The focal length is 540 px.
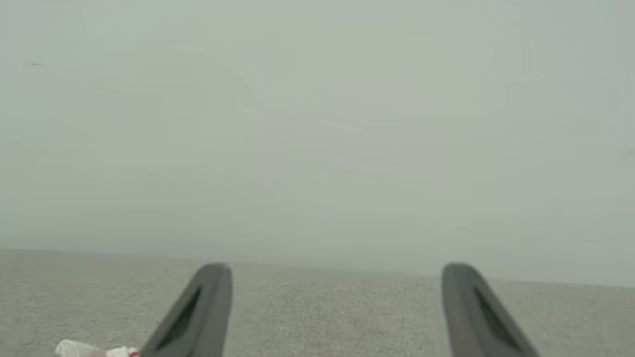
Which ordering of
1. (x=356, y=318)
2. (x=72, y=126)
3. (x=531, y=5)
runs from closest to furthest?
(x=356, y=318), (x=531, y=5), (x=72, y=126)

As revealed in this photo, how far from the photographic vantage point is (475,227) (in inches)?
23.11

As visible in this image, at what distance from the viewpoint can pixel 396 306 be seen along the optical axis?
15.26 inches

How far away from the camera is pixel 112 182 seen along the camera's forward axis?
66.2 cm

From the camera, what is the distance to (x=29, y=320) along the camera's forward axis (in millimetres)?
377

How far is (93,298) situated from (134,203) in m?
0.269

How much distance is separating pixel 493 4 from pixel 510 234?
239mm

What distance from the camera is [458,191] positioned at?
0.578 m

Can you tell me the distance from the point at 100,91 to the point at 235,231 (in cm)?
22.1

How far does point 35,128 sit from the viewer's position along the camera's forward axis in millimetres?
662

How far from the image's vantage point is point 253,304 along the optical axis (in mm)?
394

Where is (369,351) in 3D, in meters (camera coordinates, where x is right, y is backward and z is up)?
(0.034, -0.328, -0.111)

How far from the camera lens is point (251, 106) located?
596 millimetres

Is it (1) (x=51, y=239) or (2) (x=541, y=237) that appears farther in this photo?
(1) (x=51, y=239)

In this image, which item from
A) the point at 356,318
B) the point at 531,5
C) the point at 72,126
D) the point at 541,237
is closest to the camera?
the point at 356,318

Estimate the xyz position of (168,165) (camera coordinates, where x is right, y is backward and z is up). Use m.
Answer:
(-0.174, -0.639, 0.014)

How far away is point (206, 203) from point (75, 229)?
0.194 meters

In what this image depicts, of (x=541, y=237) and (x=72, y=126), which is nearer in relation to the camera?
(x=541, y=237)

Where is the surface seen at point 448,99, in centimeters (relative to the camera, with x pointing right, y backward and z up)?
(13.5, -55.2, 8.0)

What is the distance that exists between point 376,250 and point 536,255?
0.181m

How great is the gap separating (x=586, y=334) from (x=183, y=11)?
487 mm

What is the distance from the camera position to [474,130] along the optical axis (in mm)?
556

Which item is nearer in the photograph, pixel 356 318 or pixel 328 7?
pixel 356 318
